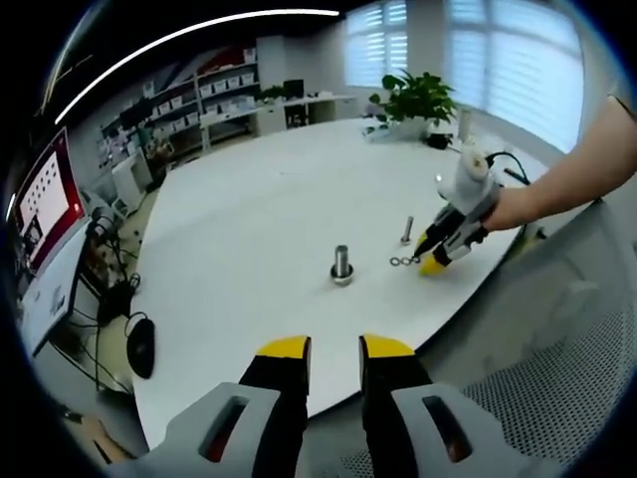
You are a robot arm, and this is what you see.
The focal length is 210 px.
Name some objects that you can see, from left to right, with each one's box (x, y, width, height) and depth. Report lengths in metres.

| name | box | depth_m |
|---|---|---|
| white desk | [133, 120, 385, 328] | 0.399 |
| white storage bin | [186, 112, 13, 13] | 3.441 |
| white storage bin | [199, 84, 13, 14] | 3.201 |
| white storage bin | [214, 80, 14, 13] | 3.304 |
| white storage bin | [241, 73, 14, 13] | 3.477 |
| computer monitor | [283, 80, 22, 20] | 2.910 |
| green potted plant | [366, 70, 91, 69] | 0.710 |

